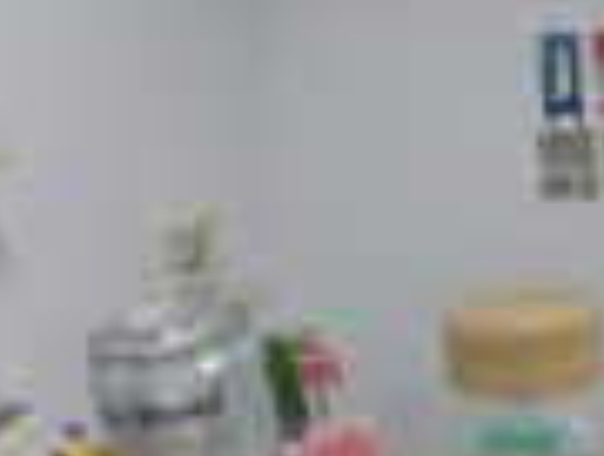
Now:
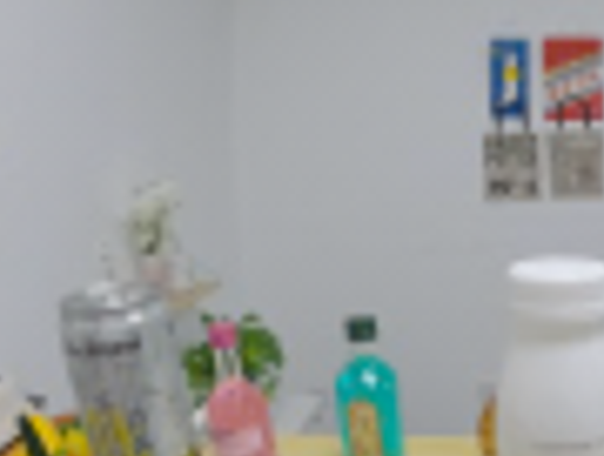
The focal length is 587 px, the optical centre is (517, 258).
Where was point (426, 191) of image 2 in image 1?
[480, 193]
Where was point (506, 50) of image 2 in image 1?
[557, 44]
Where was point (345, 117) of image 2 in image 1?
[392, 120]
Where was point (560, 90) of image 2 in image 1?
out of view
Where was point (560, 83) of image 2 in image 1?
out of view
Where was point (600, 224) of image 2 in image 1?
out of view
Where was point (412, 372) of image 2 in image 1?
hidden
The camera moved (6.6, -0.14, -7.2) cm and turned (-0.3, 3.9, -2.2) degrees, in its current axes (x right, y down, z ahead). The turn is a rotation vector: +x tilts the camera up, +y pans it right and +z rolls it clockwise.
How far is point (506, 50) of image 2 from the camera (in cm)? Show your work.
Match in image 1: (557, 44)
Lens distortion: too large to triangulate
Depth by eye ~ 193.8 cm
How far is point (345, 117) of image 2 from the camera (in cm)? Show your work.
Match in image 1: (392, 120)
Lens distortion: too large to triangulate
Depth by eye ~ 196.1 cm
